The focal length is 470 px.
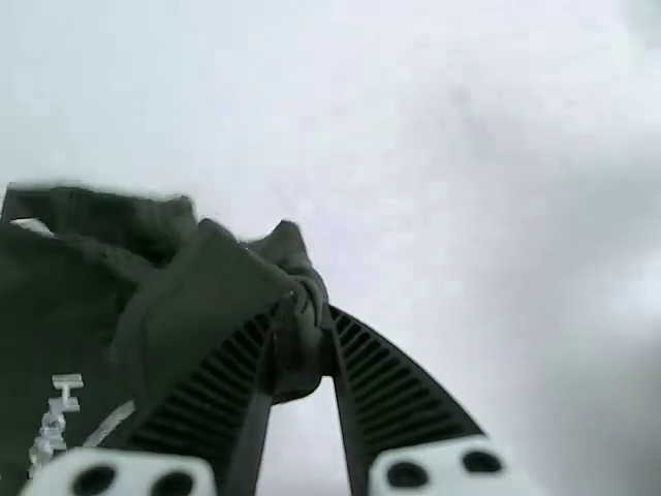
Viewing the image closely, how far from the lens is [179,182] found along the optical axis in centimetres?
28.6

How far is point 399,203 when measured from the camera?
0.270 metres

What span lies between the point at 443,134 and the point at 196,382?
0.211m

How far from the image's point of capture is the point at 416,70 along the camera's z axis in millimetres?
263

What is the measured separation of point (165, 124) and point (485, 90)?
18.8cm

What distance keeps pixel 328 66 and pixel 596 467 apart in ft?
0.904

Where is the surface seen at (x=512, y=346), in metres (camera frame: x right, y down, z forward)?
(0.105, 0.057, 0.268)

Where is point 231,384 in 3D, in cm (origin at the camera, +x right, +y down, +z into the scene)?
(-2.0, 2.9, 9.8)

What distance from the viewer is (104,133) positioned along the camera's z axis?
0.290m

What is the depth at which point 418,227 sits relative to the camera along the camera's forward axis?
26.9 cm

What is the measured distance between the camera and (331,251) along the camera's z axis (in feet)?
0.908

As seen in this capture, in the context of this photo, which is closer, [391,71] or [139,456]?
[139,456]

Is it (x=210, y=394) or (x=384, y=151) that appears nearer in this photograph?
(x=210, y=394)

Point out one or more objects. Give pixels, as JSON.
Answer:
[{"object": "dark shirt", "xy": [115, 300]}]

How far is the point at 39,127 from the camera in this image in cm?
29.6

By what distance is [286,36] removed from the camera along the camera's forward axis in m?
0.271

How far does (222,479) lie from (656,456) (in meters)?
0.285

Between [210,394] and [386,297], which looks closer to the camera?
[210,394]
